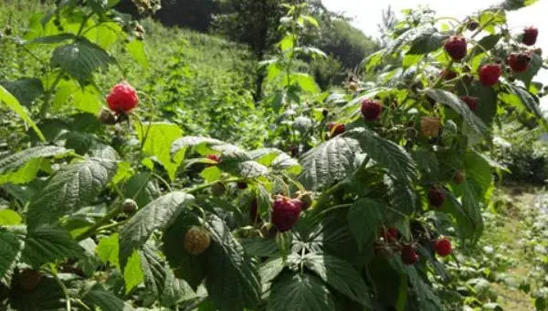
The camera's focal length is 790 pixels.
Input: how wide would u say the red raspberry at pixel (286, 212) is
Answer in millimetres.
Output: 19
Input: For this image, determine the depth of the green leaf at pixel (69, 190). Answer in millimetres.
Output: 494
